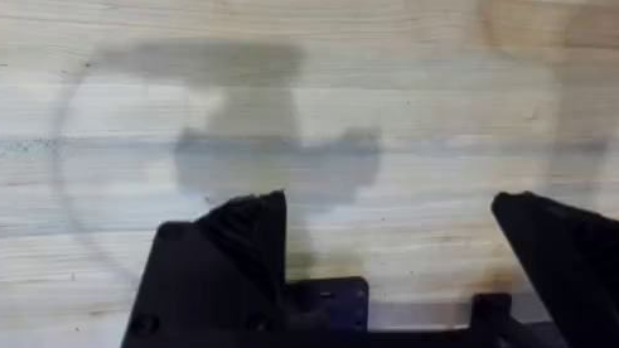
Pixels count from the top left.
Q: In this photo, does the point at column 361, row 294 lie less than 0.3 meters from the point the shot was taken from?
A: nope
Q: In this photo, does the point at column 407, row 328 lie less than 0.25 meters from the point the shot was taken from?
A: nope
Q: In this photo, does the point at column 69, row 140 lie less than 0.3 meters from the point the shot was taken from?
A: nope
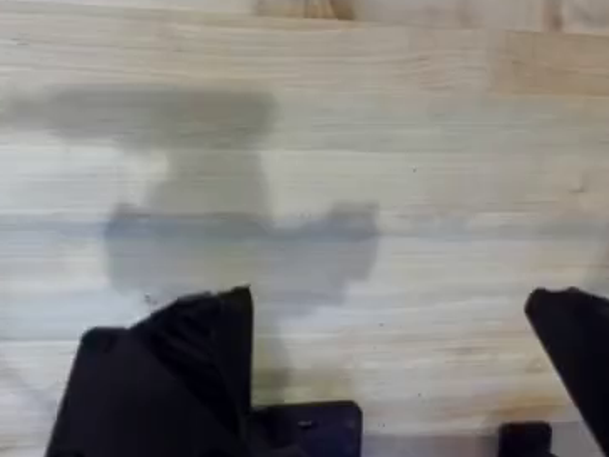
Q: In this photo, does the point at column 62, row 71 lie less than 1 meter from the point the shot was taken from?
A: yep
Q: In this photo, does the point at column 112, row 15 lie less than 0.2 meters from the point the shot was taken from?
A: nope
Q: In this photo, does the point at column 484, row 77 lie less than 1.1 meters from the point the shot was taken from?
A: yep
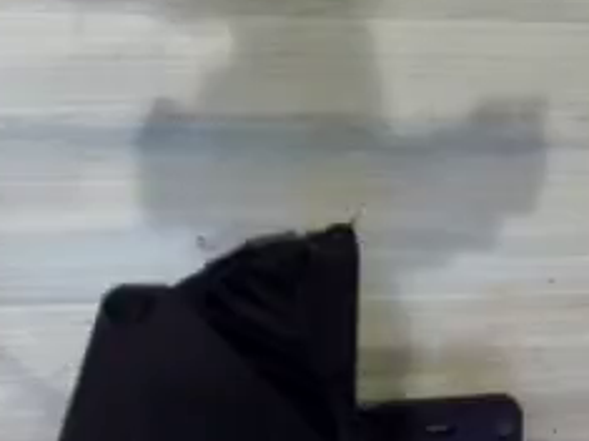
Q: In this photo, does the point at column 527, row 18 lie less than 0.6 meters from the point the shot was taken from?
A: yep
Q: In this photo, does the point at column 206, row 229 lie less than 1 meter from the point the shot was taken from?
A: yep
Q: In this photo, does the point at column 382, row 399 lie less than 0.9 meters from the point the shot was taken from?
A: yep
